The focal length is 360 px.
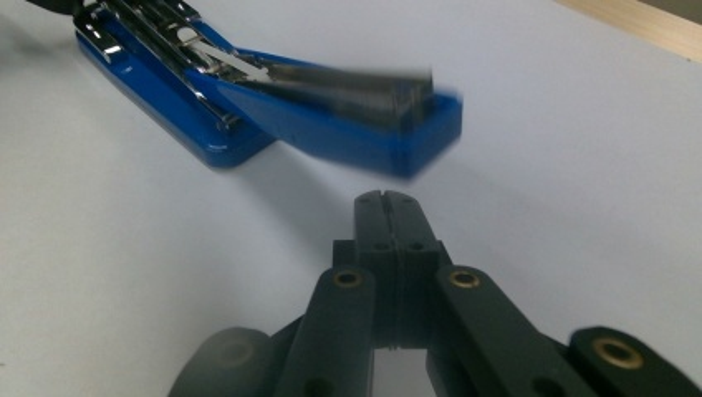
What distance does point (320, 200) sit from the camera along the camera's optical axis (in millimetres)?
149

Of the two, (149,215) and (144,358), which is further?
(149,215)

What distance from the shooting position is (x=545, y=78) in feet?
0.657

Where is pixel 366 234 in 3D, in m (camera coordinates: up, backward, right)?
(-0.008, -0.084, 0.004)

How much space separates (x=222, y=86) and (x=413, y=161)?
0.075m

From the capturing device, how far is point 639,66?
0.689ft

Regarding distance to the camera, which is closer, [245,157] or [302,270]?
[302,270]

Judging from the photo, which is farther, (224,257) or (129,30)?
(129,30)

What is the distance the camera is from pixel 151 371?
0.367 ft

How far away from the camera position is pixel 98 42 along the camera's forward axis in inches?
6.88

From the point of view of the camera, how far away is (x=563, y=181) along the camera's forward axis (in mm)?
161

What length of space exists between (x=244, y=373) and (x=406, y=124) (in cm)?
5.2

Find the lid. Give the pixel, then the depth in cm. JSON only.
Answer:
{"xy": [365, 116], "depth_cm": 7.5}

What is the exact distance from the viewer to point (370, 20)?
223 millimetres

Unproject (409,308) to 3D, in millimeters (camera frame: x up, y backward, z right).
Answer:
(-24, -79, 13)

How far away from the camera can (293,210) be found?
0.479 feet

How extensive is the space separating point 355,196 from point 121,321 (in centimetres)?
9.5

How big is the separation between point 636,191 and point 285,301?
160 mm
